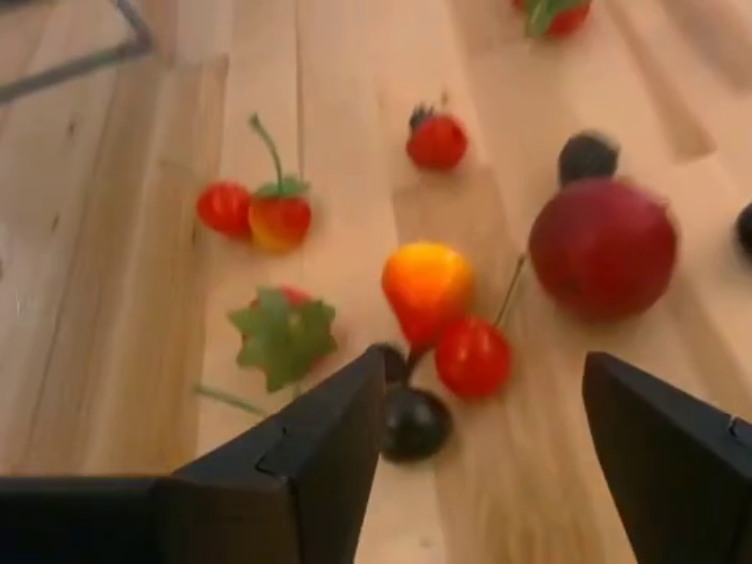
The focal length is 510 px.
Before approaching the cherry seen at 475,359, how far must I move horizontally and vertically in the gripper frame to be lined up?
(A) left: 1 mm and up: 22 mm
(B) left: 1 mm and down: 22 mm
B
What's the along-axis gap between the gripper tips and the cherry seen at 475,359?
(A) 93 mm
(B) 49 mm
B
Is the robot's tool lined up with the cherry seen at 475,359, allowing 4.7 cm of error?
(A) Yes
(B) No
A
